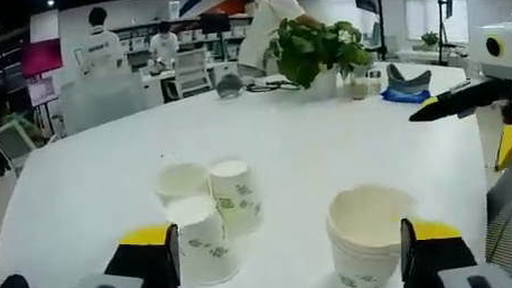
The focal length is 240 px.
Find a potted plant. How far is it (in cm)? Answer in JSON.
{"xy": [308, 53], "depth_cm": 76.0}
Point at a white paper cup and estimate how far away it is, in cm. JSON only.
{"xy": [182, 180], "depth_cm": 25.3}
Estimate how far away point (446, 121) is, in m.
0.543
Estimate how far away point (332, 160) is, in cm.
43.5
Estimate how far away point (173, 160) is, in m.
0.476
